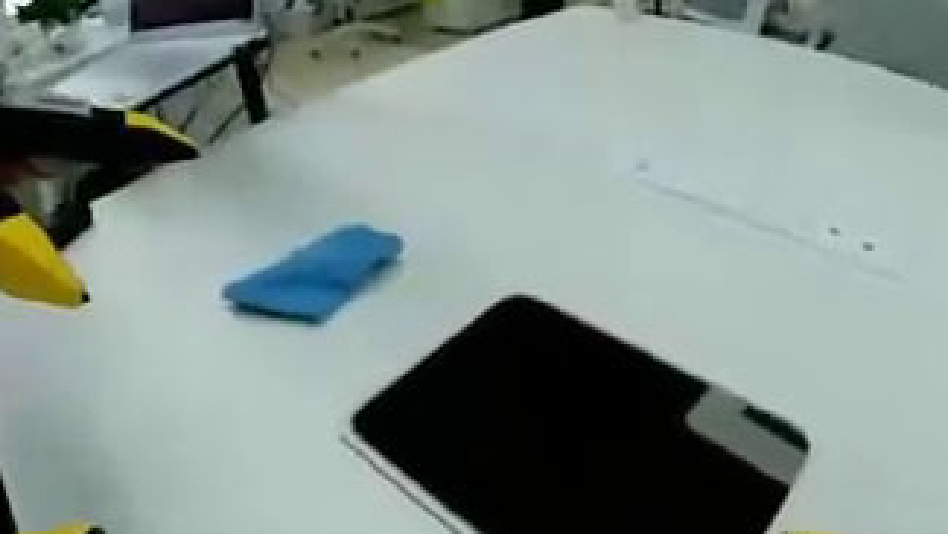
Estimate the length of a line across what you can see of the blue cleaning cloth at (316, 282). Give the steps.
Real size ≈ 12.2 cm
Edge pixels: (259, 312), (399, 239)
Size in the image = √((399 − 259)² + (312 − 239)²) = 158 px
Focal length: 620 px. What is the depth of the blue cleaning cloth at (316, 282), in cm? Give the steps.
Distance = focal length × real size / size in the image = 620 × 12.2 / 158 = 47.9 cm
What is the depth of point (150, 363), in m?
0.427
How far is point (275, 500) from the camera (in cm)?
31.4
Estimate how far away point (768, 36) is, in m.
1.756
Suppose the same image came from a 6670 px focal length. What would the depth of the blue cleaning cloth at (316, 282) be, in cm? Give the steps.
Distance = focal length × real size / size in the image = 6670 × 12.2 / 158 = 515.0 cm
